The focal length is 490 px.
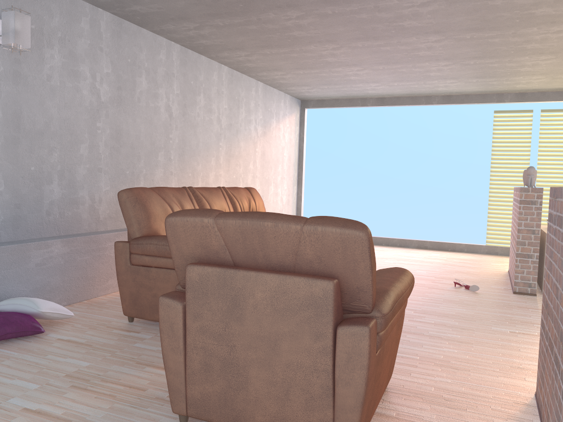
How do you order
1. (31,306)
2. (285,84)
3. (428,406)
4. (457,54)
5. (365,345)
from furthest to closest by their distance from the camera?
(285,84) → (457,54) → (31,306) → (428,406) → (365,345)

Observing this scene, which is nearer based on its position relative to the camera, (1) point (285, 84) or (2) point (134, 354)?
(2) point (134, 354)

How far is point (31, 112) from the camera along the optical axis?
3642 mm

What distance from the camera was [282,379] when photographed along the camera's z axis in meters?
1.82

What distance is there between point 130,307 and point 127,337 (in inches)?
12.2

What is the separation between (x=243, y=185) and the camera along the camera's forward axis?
270 inches

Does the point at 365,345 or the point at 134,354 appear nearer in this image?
the point at 365,345

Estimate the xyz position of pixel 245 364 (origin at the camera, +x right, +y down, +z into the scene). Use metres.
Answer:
(-0.14, 0.59, 1.87)

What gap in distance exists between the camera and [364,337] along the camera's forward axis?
5.50 feet

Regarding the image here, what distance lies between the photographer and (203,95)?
5769 mm

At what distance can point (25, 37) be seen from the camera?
336 cm

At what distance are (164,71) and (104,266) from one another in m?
2.14

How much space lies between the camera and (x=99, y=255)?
13.5ft

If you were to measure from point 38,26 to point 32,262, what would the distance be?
177 centimetres

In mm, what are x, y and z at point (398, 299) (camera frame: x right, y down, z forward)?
(477, 363, 1992)

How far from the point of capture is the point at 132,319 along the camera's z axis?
11.3 ft

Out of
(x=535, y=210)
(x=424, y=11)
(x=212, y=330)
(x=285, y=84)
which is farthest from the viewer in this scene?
(x=285, y=84)

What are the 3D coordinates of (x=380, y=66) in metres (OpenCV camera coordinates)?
(1.21, -1.76, 5.94)

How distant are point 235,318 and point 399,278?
0.81m

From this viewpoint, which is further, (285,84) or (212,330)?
(285,84)

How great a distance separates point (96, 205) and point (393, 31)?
315 centimetres

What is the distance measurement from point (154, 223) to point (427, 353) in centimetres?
200

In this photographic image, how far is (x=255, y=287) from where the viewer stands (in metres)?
1.82
